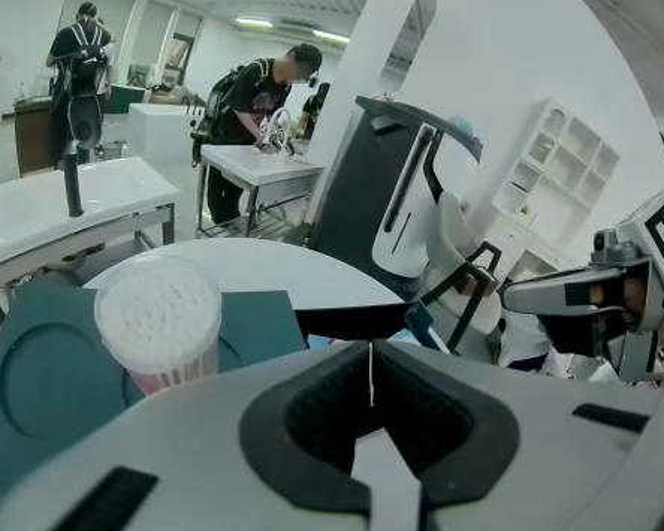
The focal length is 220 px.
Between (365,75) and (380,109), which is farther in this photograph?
(365,75)

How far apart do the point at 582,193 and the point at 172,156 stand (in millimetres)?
5406

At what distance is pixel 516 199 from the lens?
181.6 centimetres

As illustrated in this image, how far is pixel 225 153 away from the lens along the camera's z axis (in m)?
1.191

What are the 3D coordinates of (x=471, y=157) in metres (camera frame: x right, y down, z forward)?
(0.707, -0.545, 0.924)

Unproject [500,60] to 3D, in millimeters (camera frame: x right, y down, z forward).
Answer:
(1712, -2160, 1361)

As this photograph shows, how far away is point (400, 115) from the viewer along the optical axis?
896mm

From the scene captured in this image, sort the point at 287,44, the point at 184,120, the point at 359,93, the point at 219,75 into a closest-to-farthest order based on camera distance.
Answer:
the point at 359,93, the point at 184,120, the point at 287,44, the point at 219,75

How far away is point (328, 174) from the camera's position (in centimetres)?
172.2

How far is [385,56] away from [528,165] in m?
1.792

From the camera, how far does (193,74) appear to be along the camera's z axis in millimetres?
4808

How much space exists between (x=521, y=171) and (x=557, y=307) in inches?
101.22

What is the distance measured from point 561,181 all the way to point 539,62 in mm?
1393

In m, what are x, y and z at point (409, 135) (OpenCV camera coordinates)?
(0.358, -0.627, 0.927)

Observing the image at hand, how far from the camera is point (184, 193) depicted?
229.9 centimetres

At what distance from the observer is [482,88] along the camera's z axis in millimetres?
1597

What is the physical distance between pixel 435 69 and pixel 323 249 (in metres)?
2.334

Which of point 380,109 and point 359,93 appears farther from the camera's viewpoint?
point 359,93

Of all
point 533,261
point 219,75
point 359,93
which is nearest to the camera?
point 359,93

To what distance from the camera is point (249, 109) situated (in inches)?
50.03

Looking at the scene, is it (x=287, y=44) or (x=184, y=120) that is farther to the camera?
(x=287, y=44)

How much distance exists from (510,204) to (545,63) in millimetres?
1704

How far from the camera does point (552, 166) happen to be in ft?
5.023
